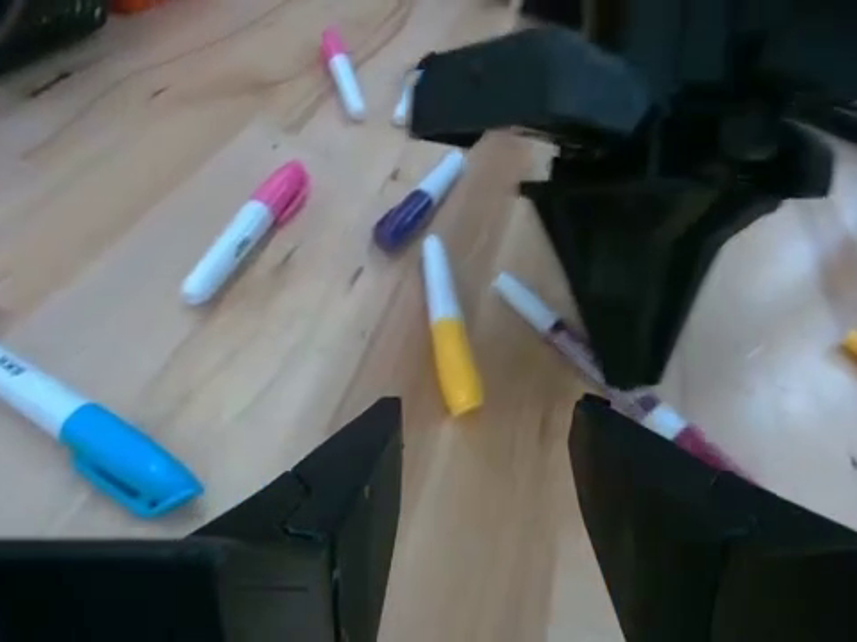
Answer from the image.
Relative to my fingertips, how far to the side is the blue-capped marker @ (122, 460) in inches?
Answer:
Left 3.5 inches.
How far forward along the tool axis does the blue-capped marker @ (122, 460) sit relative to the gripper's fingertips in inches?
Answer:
1.0 inches.
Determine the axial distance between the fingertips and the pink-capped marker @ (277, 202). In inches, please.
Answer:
5.2 inches.
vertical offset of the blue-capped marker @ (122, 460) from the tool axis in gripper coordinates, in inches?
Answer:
Down 1.0 inches.
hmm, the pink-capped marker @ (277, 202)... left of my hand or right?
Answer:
Left.
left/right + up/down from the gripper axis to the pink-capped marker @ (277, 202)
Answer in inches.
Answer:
Left 2.9 inches, then up 0.9 inches.
